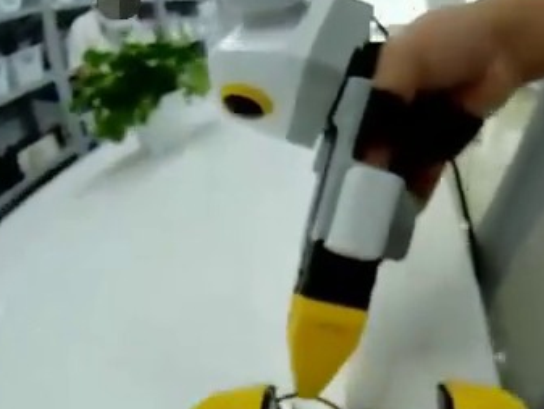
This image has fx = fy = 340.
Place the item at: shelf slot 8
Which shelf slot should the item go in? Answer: The item should go in shelf slot 8.
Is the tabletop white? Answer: Yes, the tabletop is white.
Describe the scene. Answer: A hand holds a grey, black and yellow gripper-like device over a long white table. A leafy plant stands toward the far end, with shelves of items at the left. The image is somewhat blurry.
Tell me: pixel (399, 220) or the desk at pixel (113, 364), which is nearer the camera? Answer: Pixel (399, 220).
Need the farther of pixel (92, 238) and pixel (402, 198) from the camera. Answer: Pixel (92, 238).
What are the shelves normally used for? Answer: Shelves are normally used for storing and displaying items.
